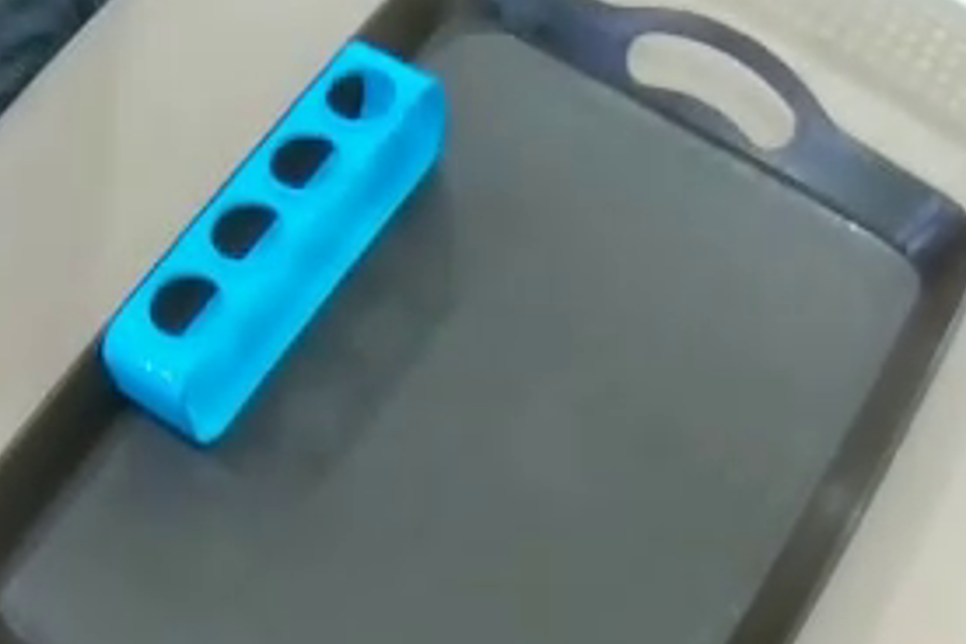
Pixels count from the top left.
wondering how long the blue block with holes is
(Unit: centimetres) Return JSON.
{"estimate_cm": 17.4}

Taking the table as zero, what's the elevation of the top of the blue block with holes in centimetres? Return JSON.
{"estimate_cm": 6.3}

